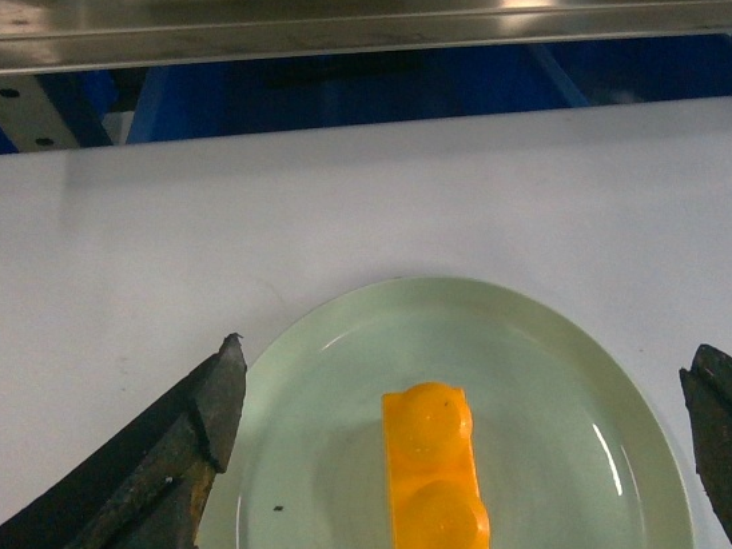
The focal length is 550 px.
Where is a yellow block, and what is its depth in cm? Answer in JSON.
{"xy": [436, 473], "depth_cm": 16.9}
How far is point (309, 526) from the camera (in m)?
0.20
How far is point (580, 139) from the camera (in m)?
0.34
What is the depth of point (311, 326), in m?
0.24
